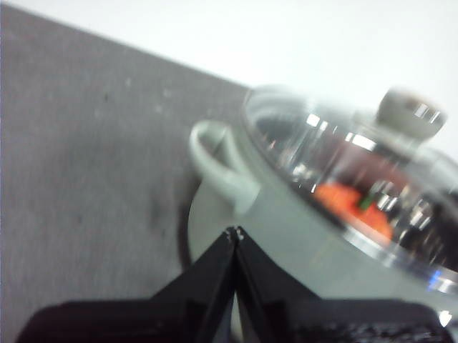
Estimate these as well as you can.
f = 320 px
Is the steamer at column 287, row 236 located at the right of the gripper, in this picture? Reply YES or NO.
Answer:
YES
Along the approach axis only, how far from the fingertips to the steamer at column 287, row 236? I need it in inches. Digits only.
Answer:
2.2
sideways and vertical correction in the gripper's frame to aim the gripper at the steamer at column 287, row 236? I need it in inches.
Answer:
right 1.3, down 1.3
